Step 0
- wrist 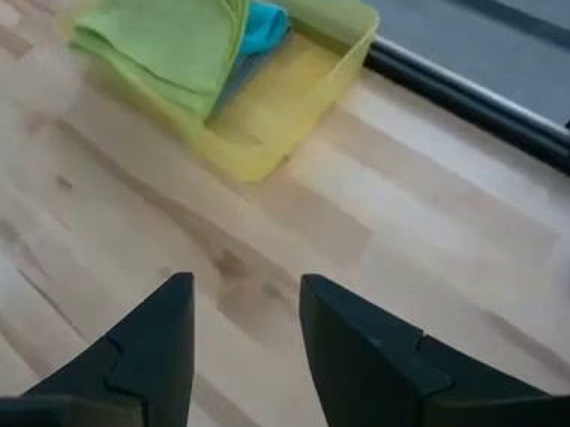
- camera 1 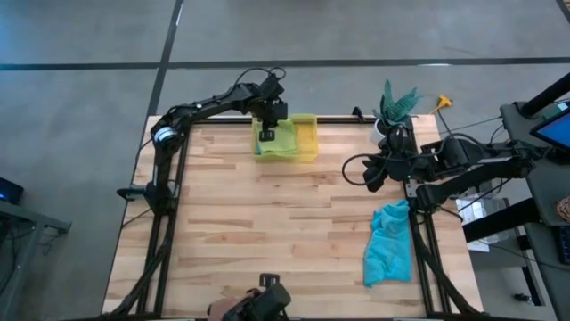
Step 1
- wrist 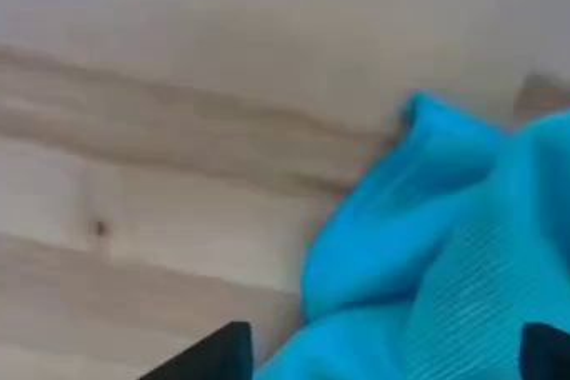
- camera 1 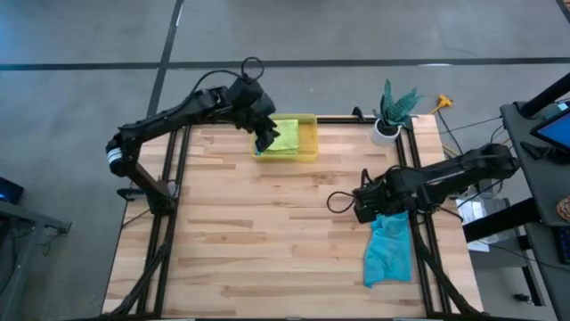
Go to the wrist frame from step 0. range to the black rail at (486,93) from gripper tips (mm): 419
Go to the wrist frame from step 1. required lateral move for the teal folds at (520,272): right
